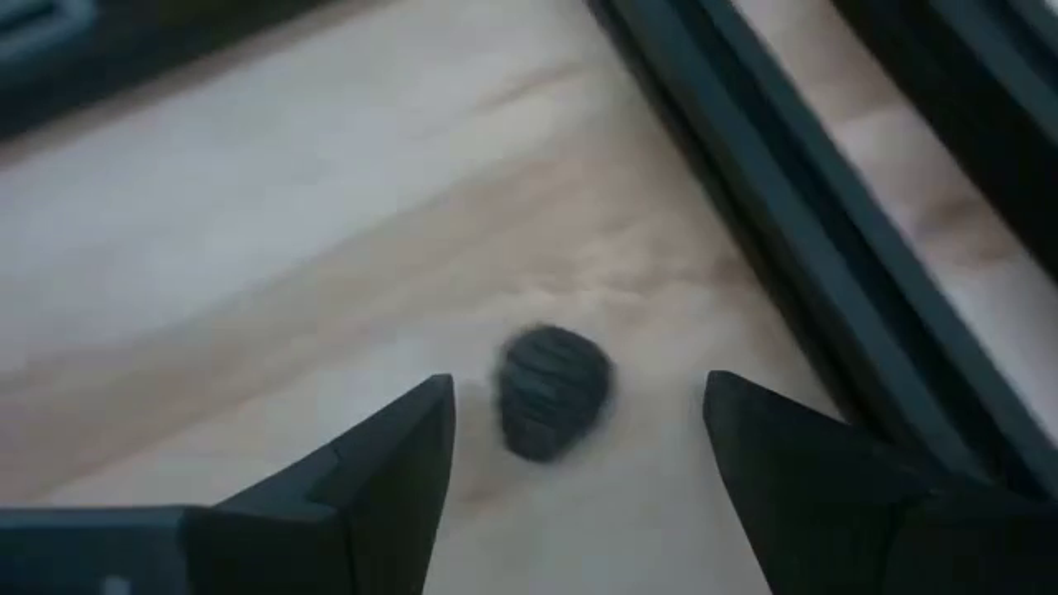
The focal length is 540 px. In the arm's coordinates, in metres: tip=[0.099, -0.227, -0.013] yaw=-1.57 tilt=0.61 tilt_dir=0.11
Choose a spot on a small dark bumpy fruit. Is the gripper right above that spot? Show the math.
Small dark bumpy fruit: pixel (556, 371)
Where the gripper would land: (583, 391)
Error right in the image ~ -0.005 m
Error up in the image ~ 0.004 m
Image right, in the arm's axes = (cos(yaw), sin(yaw)) = (cos(-1.57), sin(-1.57)) = (0.001, -1.000)
Image up, in the arm's axes = (-sin(yaw), cos(yaw)) = (1.000, 0.001)
Move = error right * image right + error up * image up = -0.005 * (0.001, -1.000) + 0.004 * (1.000, 0.001) = (0.004, 0.005) m
New position = tip + move = (0.099, -0.227) + (0.004, 0.005) = (0.103, -0.222) m
Distance to move = sqrt(0.004**2 + 0.005**2) = 0.006 m
Lined up (within 0.02 m)? 0.006 < 0.02, so yes
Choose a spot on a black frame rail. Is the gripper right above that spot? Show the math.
Black frame rail: pixel (901, 362)
Where the gripper would land: (583, 391)
Error right in the image ~ 0.057 m
Error up in the image ~ 0.004 m
Image right, in the arm's axes = (cos(yaw), sin(yaw)) = (cos(-1.57), sin(-1.57)) = (0.001, -1.000)
Image up, in the arm's axes = (-sin(yaw), cos(yaw)) = (1.000, 0.001)
Move = error right * image right + error up * image up = 0.057 * (0.001, -1.000) + 0.004 * (1.000, 0.001) = (0.004, -0.057) m
New position = tip + move = (0.099, -0.227) + (0.004, -0.057) = (0.103, -0.284) m
Distance to move = sqrt(0.004**2 + (-0.057)**2) = 0.057 m
Lined up (within 0.02 m)? 0.057 >= 0.02, so no
